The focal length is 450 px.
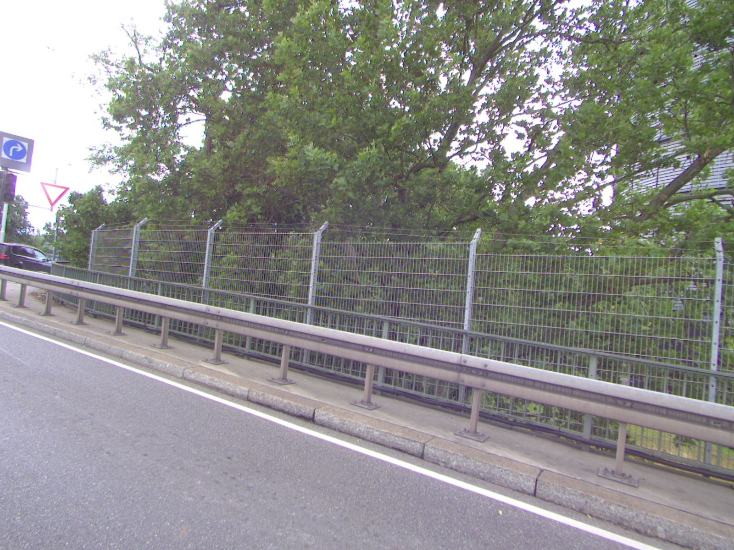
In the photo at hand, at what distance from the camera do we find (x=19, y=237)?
1727 inches

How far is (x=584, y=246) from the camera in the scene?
6557 mm

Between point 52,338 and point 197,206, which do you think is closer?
point 52,338

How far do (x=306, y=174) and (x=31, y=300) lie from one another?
28.0 feet

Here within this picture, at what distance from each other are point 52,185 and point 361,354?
46.7 feet

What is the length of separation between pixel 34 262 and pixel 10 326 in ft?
56.8

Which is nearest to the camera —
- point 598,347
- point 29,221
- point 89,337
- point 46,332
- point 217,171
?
point 598,347

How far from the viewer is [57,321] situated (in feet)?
29.5

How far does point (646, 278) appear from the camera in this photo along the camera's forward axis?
15.4 ft

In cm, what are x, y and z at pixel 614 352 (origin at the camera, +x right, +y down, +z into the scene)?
(313, 95, 570)

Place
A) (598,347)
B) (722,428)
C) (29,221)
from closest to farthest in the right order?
(722,428) → (598,347) → (29,221)

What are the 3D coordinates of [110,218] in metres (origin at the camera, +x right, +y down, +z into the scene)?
(-8.69, -1.84, 15.40)

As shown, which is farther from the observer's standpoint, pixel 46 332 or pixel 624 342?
pixel 46 332

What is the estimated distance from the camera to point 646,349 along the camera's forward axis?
5464mm

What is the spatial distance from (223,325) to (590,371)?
5045 millimetres

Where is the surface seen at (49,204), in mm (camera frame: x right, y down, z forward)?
(-10238, -2184, 14648)

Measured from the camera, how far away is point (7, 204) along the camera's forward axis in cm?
4047

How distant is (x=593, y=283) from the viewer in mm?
5740

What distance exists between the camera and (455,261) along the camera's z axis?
284 inches

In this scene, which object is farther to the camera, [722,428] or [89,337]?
[89,337]

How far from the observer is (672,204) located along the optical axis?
24.6 feet

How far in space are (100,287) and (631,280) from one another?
33.8 ft

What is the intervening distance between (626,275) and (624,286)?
44cm
